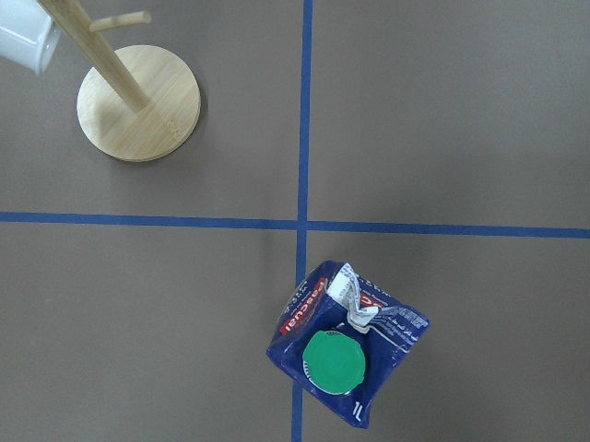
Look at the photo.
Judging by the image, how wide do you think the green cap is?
Roughly 3.3 cm

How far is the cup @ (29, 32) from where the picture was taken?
Roughly 30.7 cm

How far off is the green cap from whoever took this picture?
Roughly 22.7 cm

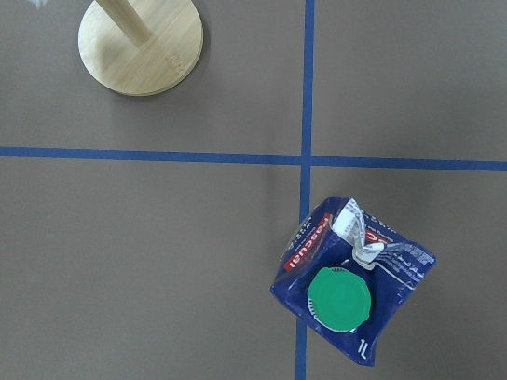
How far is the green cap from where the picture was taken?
Roughly 22.6 cm

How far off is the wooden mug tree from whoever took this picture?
Roughly 41.5 cm

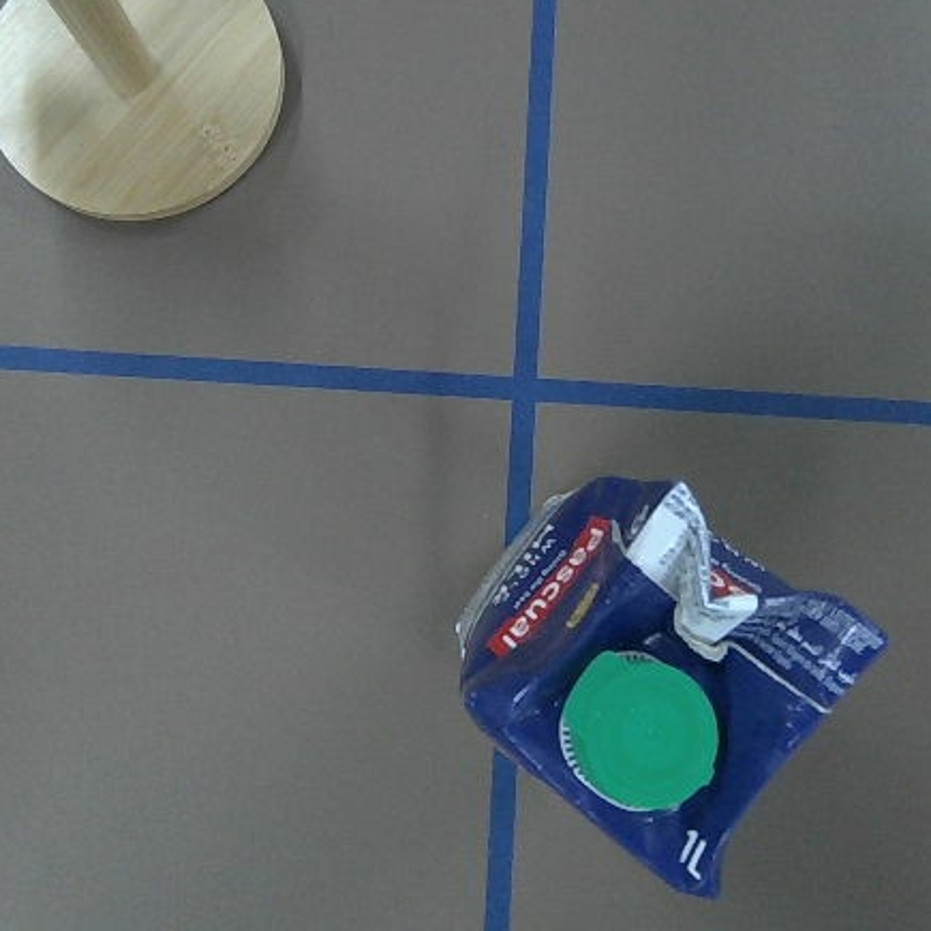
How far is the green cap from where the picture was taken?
Roughly 20.9 cm

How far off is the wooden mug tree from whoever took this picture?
Roughly 39.2 cm

